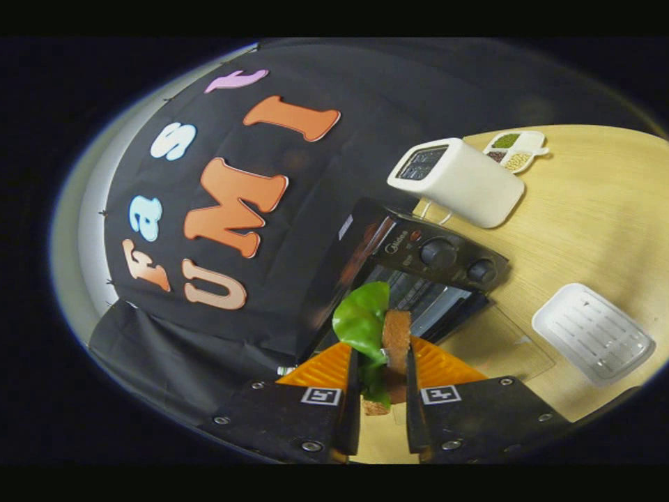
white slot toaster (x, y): <461, 180>
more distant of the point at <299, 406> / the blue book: No blue book in view.
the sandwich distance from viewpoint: 12.0 centimetres.
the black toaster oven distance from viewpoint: 22.3 centimetres.
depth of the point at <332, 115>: 54.2 centimetres.
